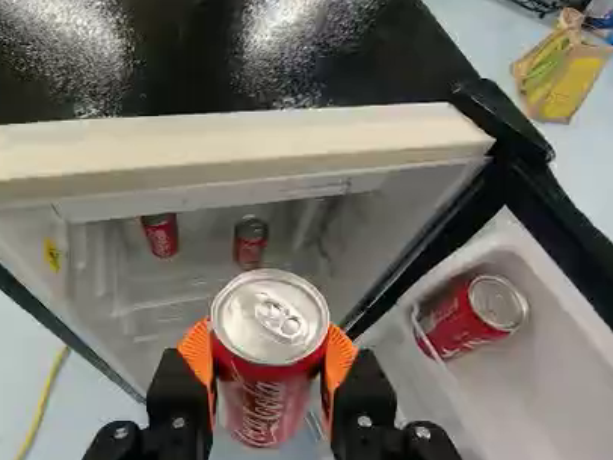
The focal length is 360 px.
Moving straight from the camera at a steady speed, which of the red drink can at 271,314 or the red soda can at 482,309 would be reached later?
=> the red soda can
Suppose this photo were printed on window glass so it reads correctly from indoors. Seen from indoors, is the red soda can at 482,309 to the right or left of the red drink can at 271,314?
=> right
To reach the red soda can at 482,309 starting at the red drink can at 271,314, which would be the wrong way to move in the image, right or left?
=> left
